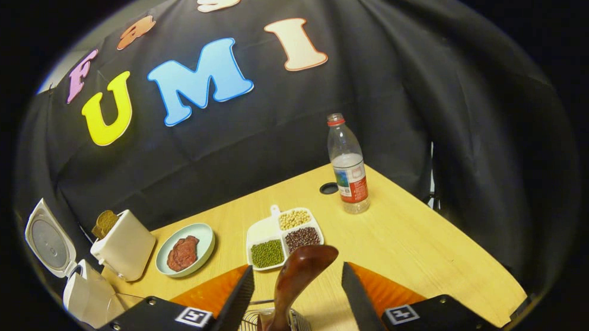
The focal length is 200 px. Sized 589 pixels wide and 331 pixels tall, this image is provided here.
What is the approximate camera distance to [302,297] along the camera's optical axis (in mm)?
217

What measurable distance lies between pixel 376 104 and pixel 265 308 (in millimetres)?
714

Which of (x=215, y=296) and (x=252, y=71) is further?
(x=252, y=71)

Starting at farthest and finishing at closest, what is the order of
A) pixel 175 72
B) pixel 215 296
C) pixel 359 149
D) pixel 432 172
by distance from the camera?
1. pixel 432 172
2. pixel 175 72
3. pixel 359 149
4. pixel 215 296

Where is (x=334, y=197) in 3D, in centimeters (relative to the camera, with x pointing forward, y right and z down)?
(43.9, 9.5, 8.6)

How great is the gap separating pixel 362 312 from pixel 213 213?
23.16 inches

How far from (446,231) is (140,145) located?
95.7 centimetres

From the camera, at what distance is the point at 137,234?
0.411 meters

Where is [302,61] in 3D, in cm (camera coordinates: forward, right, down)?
(57.9, 2.8, -41.9)

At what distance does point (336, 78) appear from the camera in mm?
610

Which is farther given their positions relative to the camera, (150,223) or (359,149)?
(150,223)

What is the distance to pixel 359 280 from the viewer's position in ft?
0.317

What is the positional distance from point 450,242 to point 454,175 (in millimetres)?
419

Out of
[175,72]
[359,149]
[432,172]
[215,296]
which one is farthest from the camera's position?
[432,172]

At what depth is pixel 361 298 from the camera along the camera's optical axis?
0.080 m

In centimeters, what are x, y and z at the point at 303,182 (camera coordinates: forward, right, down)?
(56.7, 2.7, 5.7)

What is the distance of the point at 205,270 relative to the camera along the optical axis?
0.325 metres

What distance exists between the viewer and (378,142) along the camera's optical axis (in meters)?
0.646

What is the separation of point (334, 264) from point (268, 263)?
0.394 ft

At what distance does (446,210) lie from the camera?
1.797 feet

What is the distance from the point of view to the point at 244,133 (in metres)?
0.631

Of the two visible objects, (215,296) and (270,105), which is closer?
(215,296)

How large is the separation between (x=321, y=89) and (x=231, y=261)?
0.644 metres
